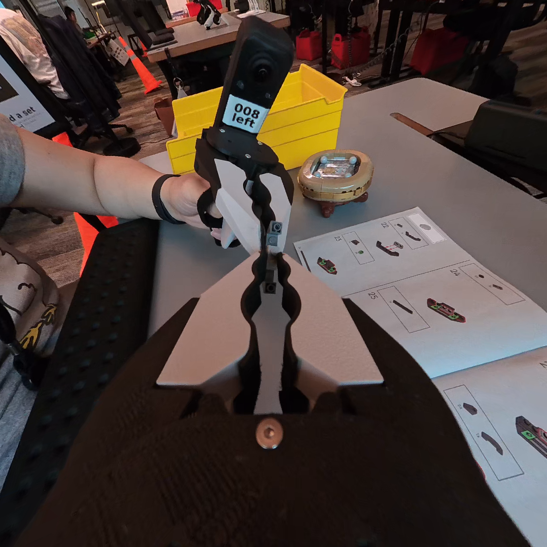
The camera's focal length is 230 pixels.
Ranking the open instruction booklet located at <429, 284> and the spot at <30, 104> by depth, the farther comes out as the spot at <30, 104>.
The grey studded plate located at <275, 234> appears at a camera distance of 15.5 cm.
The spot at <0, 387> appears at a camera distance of 21.8 cm.
